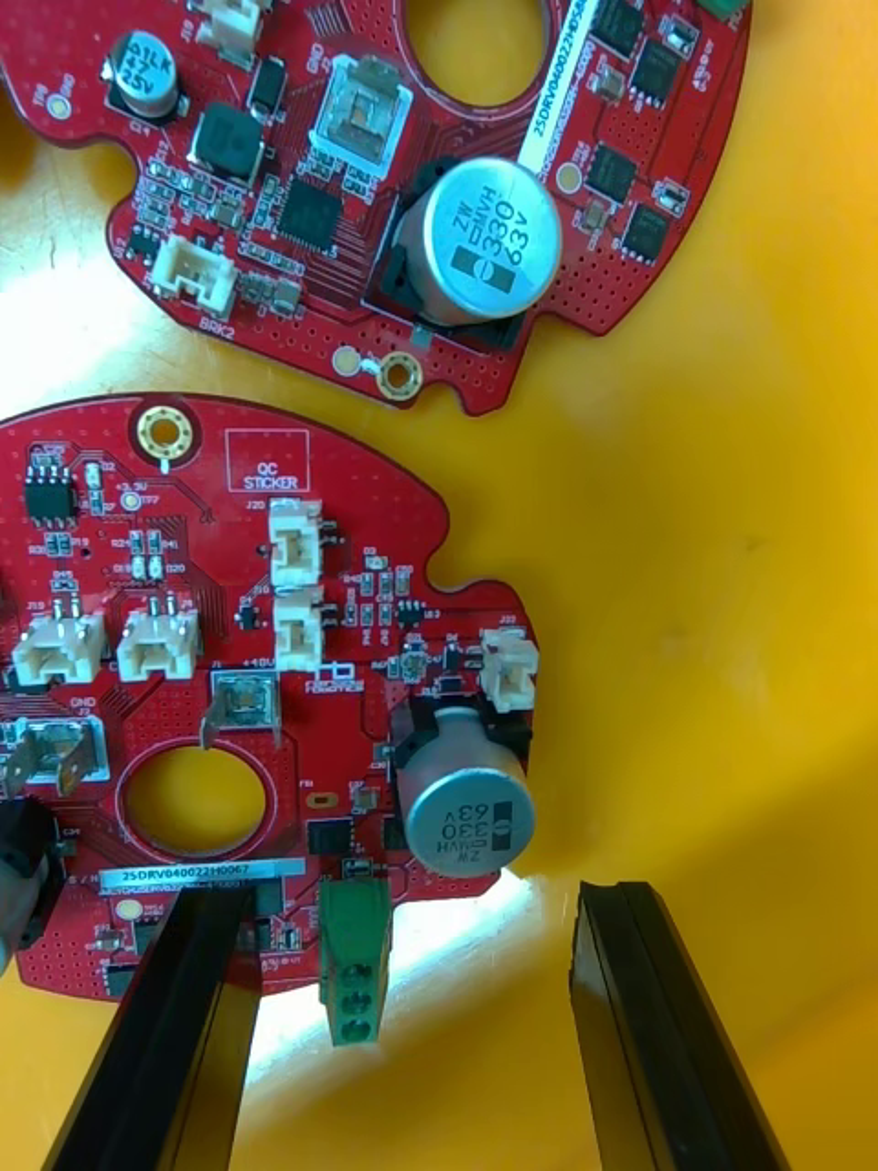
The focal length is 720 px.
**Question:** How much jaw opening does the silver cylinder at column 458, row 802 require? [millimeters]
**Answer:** 15

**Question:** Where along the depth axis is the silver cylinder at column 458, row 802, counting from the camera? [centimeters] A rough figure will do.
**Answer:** 8

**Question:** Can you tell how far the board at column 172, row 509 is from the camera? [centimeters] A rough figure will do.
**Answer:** 8

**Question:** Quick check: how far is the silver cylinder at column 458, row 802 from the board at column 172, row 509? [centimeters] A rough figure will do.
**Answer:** 5

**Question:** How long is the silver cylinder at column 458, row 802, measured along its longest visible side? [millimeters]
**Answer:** 20

